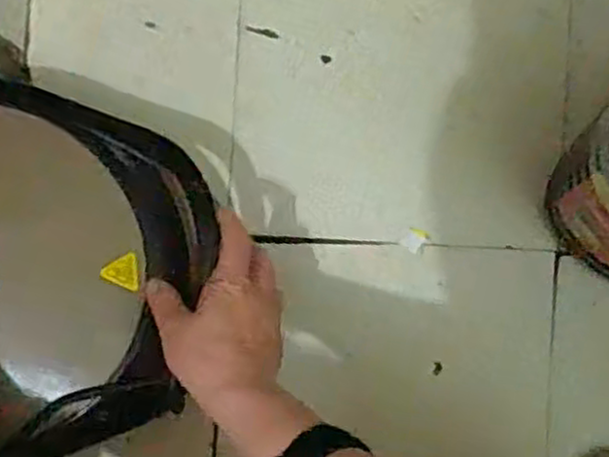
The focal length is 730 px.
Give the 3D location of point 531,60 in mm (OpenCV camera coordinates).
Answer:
(212, -155, 677)

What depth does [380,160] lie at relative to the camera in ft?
2.252

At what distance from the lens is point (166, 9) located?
72.4 cm

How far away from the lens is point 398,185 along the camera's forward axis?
680 mm

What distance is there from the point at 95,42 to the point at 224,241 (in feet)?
0.986

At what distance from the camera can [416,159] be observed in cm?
68.6

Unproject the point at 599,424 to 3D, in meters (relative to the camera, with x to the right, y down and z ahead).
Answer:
(0.349, 0.230, 0.807)

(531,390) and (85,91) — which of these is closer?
(531,390)

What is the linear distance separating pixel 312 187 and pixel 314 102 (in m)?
0.080

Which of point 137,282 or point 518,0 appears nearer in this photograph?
point 137,282

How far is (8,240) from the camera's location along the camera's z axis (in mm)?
576

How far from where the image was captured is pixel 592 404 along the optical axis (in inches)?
32.35

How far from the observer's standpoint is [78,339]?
22.69 inches

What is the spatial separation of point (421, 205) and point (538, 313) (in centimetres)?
14.7

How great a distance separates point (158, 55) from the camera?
2.358ft

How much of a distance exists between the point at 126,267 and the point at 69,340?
7.0cm

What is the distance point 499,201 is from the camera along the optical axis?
26.47 inches

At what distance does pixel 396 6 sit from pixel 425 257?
234 millimetres

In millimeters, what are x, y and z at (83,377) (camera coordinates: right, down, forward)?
(-168, 115, 571)

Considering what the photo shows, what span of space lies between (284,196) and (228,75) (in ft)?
0.416
